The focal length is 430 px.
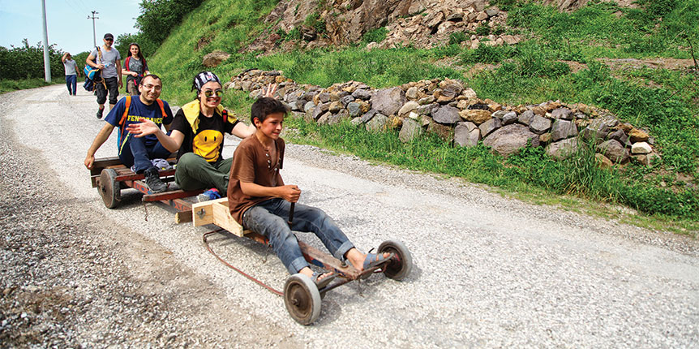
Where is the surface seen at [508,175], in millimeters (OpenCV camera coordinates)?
(2666, 20, 7172)

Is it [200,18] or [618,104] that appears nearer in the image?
[618,104]

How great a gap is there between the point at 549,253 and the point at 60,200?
5975 millimetres

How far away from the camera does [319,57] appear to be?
16.7 meters

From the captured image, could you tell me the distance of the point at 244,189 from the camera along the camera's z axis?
3.74m

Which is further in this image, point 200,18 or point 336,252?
point 200,18

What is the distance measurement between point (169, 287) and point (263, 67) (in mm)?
14095

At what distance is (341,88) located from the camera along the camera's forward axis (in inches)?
447

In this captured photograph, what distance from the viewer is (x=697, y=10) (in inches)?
480

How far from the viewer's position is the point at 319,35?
67.1 feet

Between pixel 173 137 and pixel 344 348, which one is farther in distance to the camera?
pixel 173 137

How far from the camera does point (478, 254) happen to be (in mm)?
4332

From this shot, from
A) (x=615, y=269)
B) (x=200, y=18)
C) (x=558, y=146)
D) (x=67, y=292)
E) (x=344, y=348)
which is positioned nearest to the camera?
(x=344, y=348)

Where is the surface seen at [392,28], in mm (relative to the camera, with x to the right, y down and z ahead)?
(1831, -6143, 18094)

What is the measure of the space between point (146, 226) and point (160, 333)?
2.26 metres

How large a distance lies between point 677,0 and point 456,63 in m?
7.13

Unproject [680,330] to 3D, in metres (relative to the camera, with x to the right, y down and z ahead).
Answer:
(2.41, 1.13, 3.12)

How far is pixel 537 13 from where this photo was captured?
1470cm

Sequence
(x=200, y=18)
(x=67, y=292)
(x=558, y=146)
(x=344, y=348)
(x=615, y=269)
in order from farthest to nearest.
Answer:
1. (x=200, y=18)
2. (x=558, y=146)
3. (x=615, y=269)
4. (x=67, y=292)
5. (x=344, y=348)

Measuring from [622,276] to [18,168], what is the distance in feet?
28.2

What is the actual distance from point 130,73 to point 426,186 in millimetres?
7723

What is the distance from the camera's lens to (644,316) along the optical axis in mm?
3279

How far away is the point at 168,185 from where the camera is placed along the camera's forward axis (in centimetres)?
505
